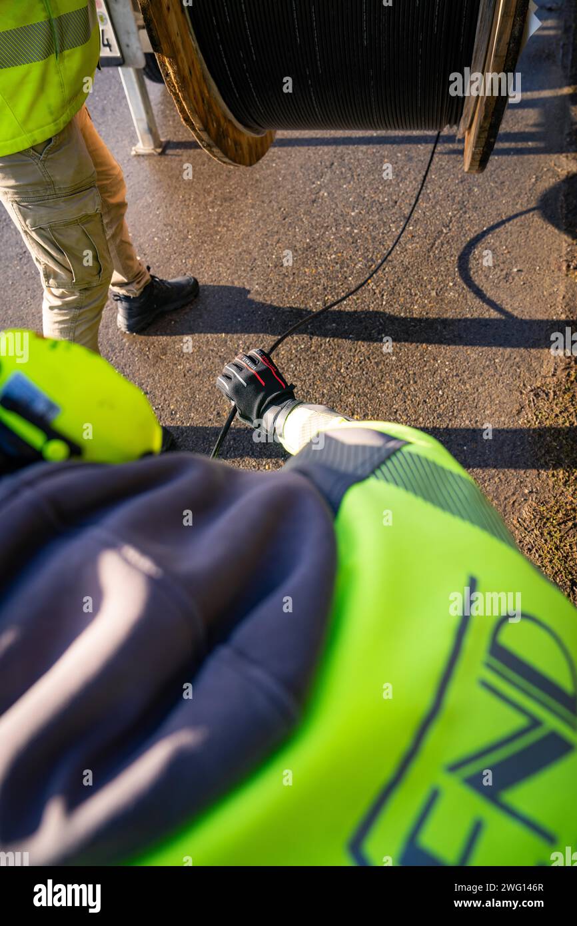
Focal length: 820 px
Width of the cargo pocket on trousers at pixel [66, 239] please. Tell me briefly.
I'd put it at 0.6 ft.
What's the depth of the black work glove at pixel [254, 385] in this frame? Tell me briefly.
Maybe 6.5 ft.
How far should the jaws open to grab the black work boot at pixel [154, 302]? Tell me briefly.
About 0.3 ft.
